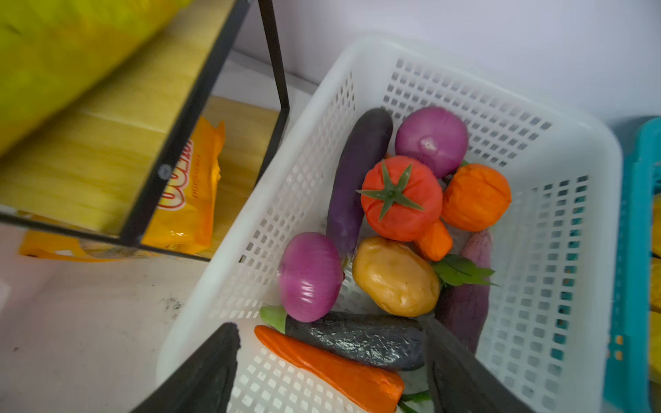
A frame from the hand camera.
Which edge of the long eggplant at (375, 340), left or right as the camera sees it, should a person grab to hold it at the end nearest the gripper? left
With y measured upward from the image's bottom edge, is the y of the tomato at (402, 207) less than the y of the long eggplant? no
